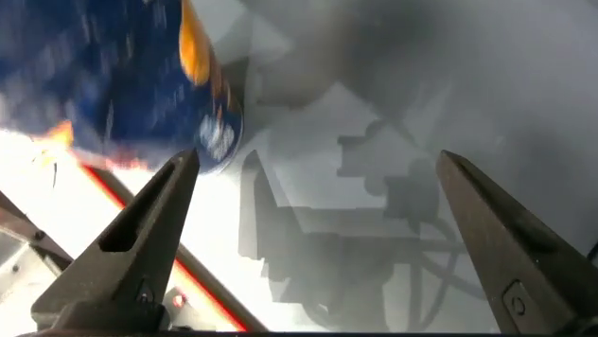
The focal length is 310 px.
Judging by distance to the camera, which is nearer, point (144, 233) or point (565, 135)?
point (144, 233)

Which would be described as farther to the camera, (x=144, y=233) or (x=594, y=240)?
(x=594, y=240)

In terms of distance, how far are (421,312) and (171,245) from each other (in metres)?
0.155

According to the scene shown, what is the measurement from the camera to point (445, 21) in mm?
223

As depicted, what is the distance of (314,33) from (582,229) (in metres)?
0.217

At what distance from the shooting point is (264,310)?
0.179 meters

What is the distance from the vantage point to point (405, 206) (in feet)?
0.640

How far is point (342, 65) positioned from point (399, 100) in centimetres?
4.6

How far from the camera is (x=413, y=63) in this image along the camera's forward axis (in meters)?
0.216

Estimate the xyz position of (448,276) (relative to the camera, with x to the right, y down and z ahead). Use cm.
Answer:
(9.1, 6.6, 18.8)

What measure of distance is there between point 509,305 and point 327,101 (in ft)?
0.507

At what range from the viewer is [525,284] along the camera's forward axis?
7.3cm

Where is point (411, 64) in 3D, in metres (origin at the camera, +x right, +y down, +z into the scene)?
(0.078, -0.073, 0.216)

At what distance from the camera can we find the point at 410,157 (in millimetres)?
202

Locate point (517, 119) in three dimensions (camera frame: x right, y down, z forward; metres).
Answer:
(0.150, -0.034, 0.211)

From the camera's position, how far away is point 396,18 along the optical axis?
0.222 metres

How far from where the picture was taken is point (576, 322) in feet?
0.199

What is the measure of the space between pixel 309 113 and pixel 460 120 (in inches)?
4.03

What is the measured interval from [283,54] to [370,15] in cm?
7.1

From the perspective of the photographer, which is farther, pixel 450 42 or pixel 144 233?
pixel 450 42

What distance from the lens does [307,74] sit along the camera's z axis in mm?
210
